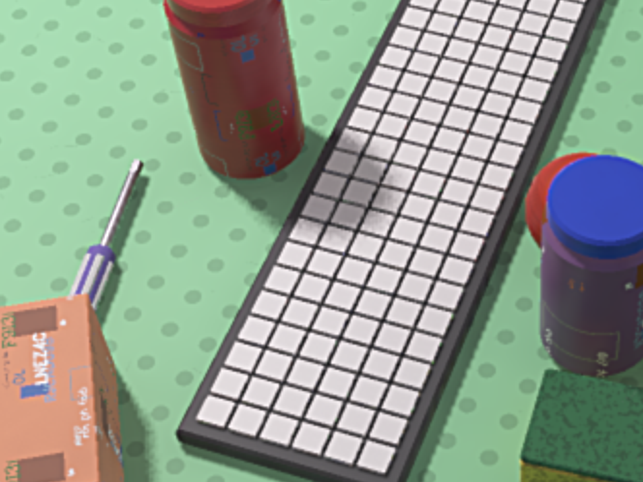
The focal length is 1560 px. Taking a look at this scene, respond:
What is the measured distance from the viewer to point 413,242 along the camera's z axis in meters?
0.930

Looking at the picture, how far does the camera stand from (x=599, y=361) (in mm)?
859

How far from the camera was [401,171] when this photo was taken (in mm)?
965

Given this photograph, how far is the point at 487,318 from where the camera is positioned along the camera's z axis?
2.990 ft

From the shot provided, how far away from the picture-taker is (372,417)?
2.819 feet

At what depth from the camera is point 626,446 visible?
2.655 ft

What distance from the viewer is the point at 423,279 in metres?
0.912

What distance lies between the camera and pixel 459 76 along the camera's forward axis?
1010 mm
